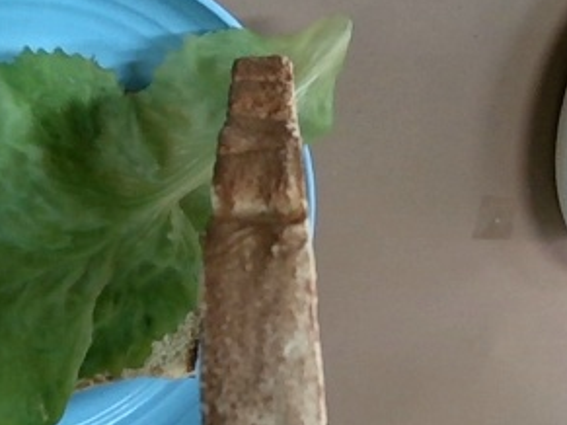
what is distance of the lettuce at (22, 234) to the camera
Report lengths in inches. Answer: roughly 8.7 in
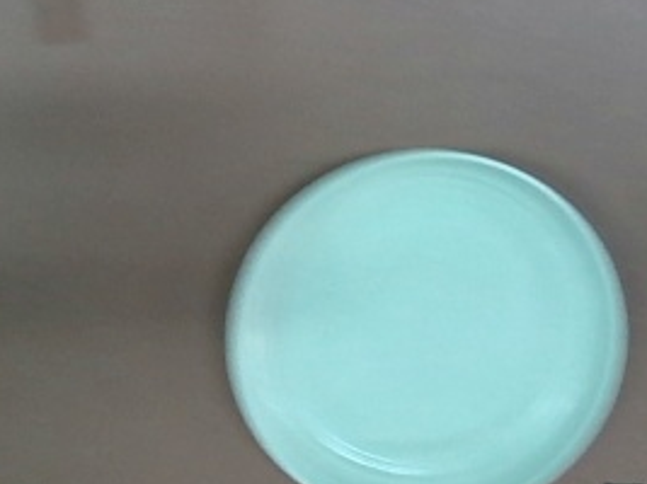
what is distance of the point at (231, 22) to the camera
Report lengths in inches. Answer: roughly 18.2 in
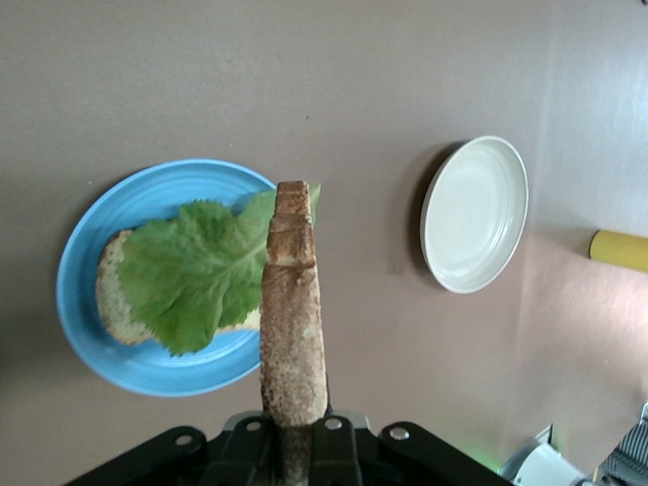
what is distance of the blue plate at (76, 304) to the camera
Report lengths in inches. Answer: roughly 11.0 in
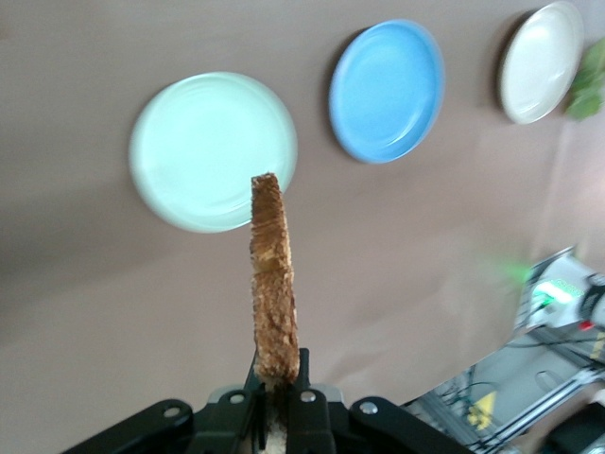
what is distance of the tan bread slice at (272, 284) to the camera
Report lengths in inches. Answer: roughly 4.8 in
